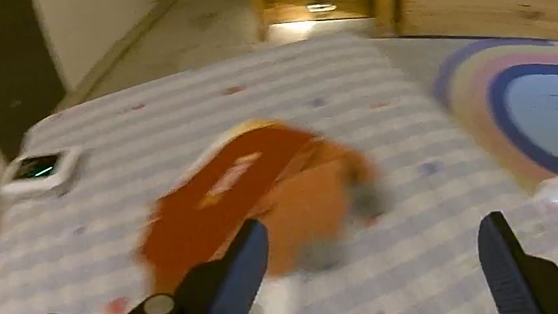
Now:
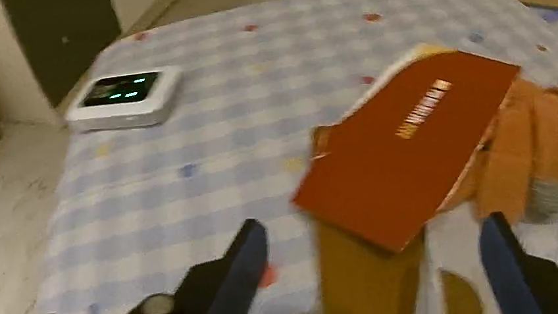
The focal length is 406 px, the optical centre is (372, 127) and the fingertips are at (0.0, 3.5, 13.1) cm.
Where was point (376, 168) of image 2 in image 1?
[185, 230]
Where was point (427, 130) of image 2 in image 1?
[226, 198]
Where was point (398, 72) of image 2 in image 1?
[223, 147]
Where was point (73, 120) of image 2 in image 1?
[5, 193]
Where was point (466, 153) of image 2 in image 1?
[245, 217]
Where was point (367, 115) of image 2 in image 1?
[191, 186]
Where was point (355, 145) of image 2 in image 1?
[178, 211]
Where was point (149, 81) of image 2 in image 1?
[57, 160]
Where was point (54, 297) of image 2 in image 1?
out of view
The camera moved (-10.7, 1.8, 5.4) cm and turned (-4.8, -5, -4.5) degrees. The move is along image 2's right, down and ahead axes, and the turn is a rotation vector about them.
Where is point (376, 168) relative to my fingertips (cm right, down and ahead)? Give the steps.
Same point in image 1: (185, 230)
Lens distortion: too large to triangulate
Depth by eye ≈ 19.6 cm
Right of the camera = (x − centre x) × depth / focal length = (376 − 372) × 19.6 / 406 = 0.2 cm
Down from the camera = (y − centre y) × depth / focal length = (168 − 127) × 19.6 / 406 = 2.0 cm
From the fingertips = (right, down, depth) − fingertips = (0.2, 2.0, 19.6) − (0.0, 3.5, 13.1) = (0.2, -1.5, 6.5) cm
Between the fingers? no
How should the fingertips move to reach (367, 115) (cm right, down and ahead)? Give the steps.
Same point in image 1: (191, 186)
Lens distortion: too large to triangulate
Depth by eye ≈ 22.6 cm
Right of the camera = (x − centre x) × depth / focal length = (367 − 372) × 22.6 / 406 = -0.3 cm
Down from the camera = (y − centre y) × depth / focal length = (115 − 127) × 22.6 / 406 = -0.7 cm
From the fingertips = (right, down, depth) − fingertips = (-0.3, -0.7, 22.6) − (0.0, 3.5, 13.1) = (-0.3, -4.2, 9.5) cm
Between the fingers? no
